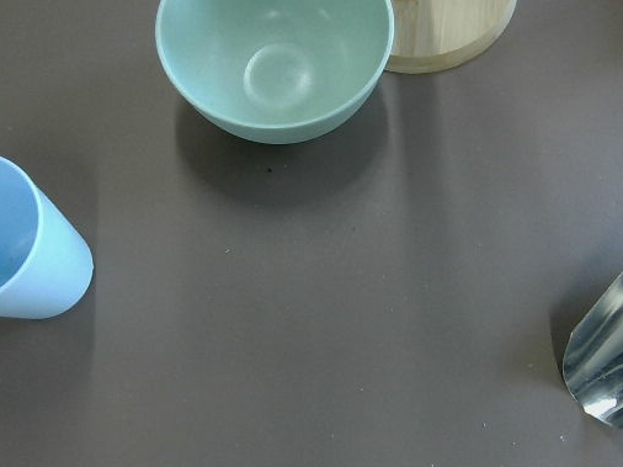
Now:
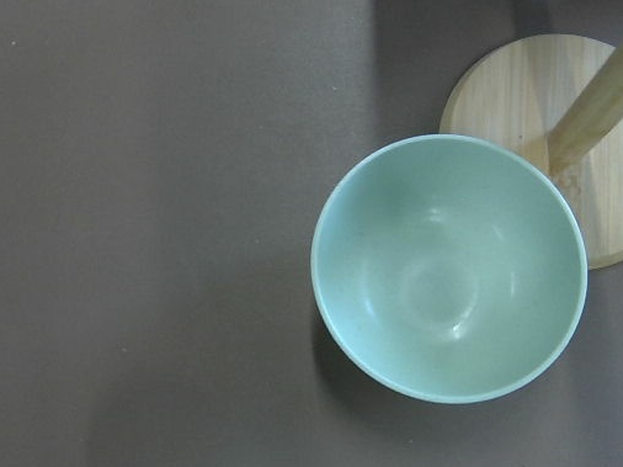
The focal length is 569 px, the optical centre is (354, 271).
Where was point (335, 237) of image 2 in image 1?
[184, 13]
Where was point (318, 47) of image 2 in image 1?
out of view
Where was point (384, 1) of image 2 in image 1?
out of view
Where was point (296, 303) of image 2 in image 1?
[163, 96]
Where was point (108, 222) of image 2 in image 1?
[5, 30]
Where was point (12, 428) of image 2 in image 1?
out of view
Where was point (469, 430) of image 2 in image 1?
[310, 199]
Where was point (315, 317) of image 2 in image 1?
[180, 107]
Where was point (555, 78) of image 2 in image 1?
out of view
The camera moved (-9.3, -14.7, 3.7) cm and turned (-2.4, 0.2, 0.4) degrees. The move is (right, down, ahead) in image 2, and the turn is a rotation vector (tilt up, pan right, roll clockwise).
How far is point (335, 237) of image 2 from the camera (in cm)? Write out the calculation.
In image 1: (184, 13)
Lens distortion: small
With the camera's turn undone = (184, 13) rotated by (2.4, -0.2, -0.4) degrees = (176, -15)
Parallax in y = -15 - 237 = -252 px
Pixels from centre = -15 - 271 = -286 px
Depth = (focal length × move down - pixels from centre × move ahead) / parallax = (569 × (-14.7) - (-286) × 3.7) / (-252) = (-8364.3 - (-1058.2)) / (-252) = -7306.1 / (-252) = 29.0 cm
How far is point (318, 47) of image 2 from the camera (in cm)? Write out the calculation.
In image 1: out of view, so can't triangulate
Depth ≈ 36.1 cm
